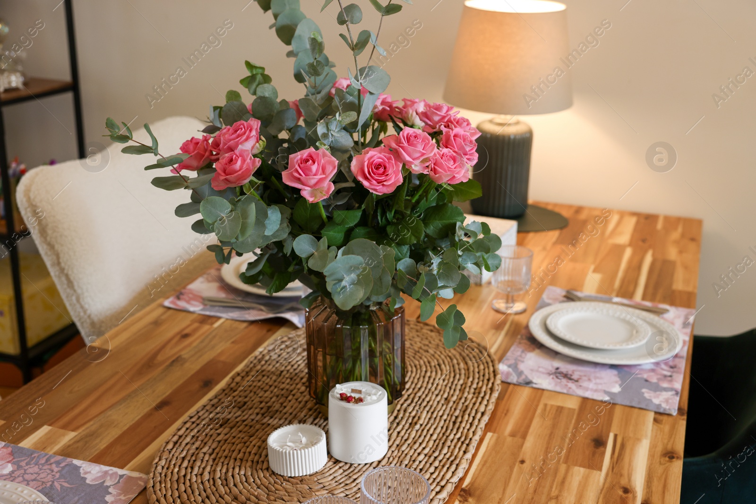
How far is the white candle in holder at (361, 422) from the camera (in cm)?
85.8
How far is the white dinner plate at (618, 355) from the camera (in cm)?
114.4
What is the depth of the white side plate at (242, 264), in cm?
135.7
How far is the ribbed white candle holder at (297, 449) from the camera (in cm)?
84.6
